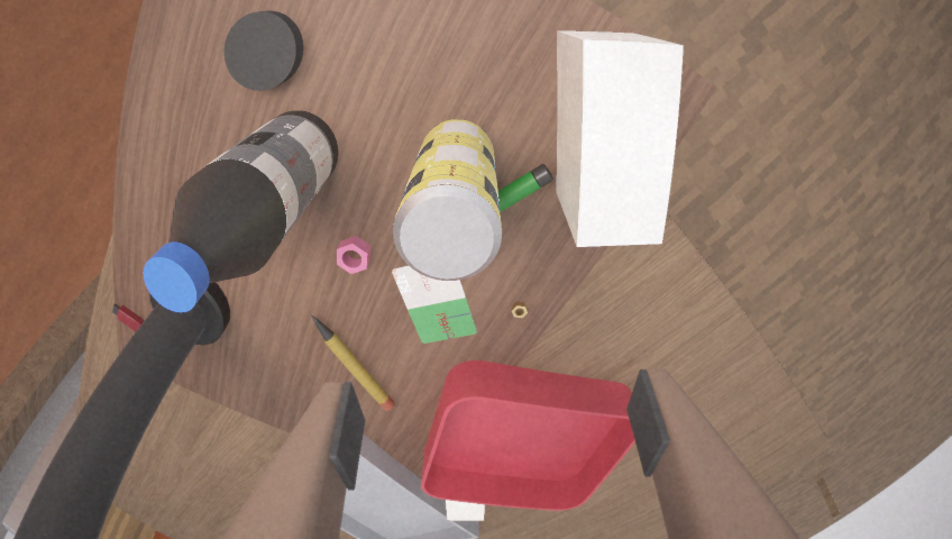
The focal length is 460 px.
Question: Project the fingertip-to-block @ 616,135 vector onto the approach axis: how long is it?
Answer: Something like 164 mm.

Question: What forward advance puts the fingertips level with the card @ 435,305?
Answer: 238 mm along the approach axis.

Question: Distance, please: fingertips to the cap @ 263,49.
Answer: 289 mm, roughly.

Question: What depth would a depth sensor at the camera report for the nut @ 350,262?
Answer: 376 mm from the camera.

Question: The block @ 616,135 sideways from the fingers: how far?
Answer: 75 mm to the right to line up with the block @ 616,135.

